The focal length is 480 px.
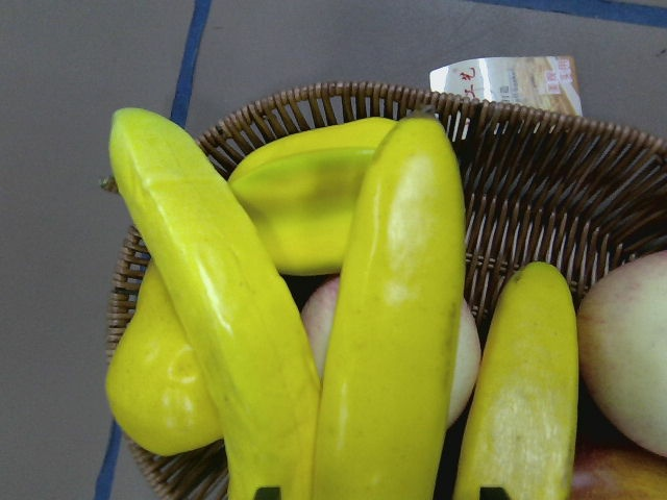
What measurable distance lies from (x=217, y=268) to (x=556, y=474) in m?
0.134

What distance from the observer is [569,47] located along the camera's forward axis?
24.3 centimetres

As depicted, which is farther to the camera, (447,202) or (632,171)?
(632,171)

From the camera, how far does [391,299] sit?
145 mm

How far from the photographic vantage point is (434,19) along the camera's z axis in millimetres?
252

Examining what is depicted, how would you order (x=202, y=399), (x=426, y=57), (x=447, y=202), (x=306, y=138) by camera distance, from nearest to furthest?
(x=447, y=202), (x=202, y=399), (x=306, y=138), (x=426, y=57)

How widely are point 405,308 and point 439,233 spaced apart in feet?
0.086

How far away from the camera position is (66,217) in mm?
280

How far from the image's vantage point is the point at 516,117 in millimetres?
204

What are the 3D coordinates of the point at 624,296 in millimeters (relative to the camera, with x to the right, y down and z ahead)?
(109, 18, 180)

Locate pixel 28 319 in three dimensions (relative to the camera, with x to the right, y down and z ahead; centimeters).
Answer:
(-18.0, 4.2, 28.2)

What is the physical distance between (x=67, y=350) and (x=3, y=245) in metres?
0.074

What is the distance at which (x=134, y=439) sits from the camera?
196 mm

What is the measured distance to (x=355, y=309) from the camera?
0.485 ft

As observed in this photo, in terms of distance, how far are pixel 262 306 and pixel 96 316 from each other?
0.522 ft

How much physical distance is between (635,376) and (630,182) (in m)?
0.089

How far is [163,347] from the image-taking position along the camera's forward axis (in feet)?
0.610

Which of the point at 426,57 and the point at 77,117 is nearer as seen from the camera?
the point at 426,57

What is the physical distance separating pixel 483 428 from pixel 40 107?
291 mm

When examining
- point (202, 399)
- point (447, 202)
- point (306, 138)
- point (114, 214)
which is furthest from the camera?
point (114, 214)

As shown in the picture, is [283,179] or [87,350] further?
[87,350]

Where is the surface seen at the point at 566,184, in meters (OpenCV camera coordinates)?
(0.107, -0.029, 0.223)

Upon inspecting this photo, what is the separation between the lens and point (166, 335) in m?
0.187
